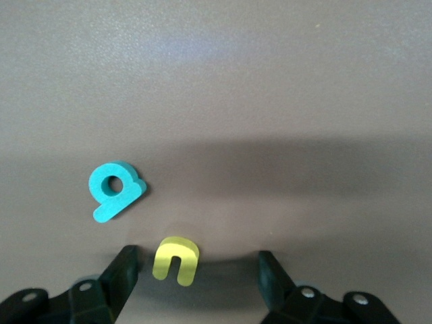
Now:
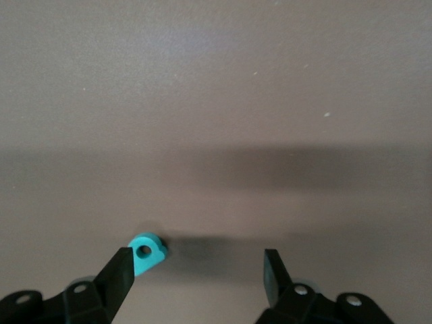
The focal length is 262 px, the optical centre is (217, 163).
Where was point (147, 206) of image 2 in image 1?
[115, 122]
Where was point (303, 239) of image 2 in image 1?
[337, 158]
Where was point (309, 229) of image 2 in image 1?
[345, 142]
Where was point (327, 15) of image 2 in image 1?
out of view
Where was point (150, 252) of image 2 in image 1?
[123, 189]
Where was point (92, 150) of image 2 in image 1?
[31, 42]
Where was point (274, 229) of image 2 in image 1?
[295, 144]
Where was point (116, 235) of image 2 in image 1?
[75, 169]
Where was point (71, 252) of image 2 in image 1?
[16, 197]
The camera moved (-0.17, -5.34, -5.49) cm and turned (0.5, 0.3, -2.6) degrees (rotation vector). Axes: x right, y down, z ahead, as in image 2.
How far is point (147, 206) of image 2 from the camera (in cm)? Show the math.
Match in image 1: (115, 122)
Lens distortion: small
With the camera's turn undone = (115, 122) rotated by (-0.5, -0.3, 2.6) degrees = (115, 120)
Disparity in y = 120 − 206 = -86 px
Pixels from centre = 120 − 163 = -43 px
Depth = (focal length × move down − pixels from centre × move ahead) ÷ disparity = (262 × (-5.34) − (-43) × (-5.49)) ÷ (-86) = (-1399.08 − 236.07) ÷ (-86) = -1635.15 ÷ (-86) = 19.0 cm
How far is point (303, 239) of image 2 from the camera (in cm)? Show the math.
Match in image 1: (337, 158)
Lens distortion: small
With the camera's turn undone = (337, 158) rotated by (-0.5, -0.3, 2.6) degrees = (335, 166)
Disparity in y = 166 − 239 = -73 px
Pixels from centre = 166 − 163 = 3 px
Depth = (focal length × move down − pixels from centre × move ahead) ÷ disparity = (262 × (-5.34) − 3 × (-5.49)) ÷ (-73) = (-1399.08 − (-16.47)) ÷ (-73) = -1382.61 ÷ (-73) = 18.9 cm
